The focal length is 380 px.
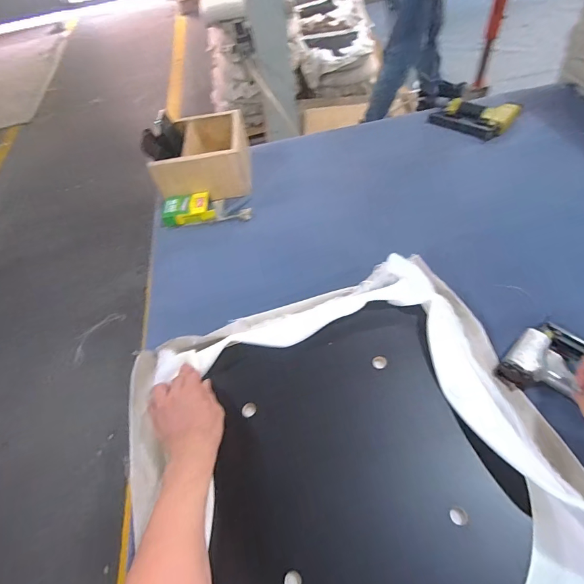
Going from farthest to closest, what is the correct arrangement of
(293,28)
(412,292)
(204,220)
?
1. (293,28)
2. (204,220)
3. (412,292)

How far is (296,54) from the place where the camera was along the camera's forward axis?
7.000 ft

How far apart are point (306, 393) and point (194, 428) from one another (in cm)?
18.6

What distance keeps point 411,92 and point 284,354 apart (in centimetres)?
173.1

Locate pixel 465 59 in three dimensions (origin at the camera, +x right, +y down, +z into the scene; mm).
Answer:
(768, -1034, 1666)

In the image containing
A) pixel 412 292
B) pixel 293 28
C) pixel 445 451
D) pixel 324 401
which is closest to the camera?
pixel 445 451

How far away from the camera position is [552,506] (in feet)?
1.622

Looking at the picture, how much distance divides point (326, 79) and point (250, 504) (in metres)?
2.256

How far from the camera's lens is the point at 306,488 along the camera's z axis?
53.9 centimetres

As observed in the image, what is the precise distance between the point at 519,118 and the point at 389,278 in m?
0.668

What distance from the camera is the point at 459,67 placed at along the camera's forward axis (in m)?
1.699

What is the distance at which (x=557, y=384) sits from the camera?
0.600m

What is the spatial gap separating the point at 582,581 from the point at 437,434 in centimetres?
20.7

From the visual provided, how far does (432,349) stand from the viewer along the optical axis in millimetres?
600

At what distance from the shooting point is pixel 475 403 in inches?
21.96

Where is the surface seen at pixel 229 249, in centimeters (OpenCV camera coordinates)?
(-17.0, -11.6, 101.8)

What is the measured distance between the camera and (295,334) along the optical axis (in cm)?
65.6

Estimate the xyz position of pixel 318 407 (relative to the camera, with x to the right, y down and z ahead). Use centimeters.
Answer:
(4.1, 18.1, 59.8)

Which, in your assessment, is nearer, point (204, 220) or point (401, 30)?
point (204, 220)

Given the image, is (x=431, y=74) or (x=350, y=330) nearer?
(x=350, y=330)

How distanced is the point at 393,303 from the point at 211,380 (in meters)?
0.336

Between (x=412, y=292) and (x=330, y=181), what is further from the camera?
(x=330, y=181)

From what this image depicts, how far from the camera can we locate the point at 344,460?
0.556 metres
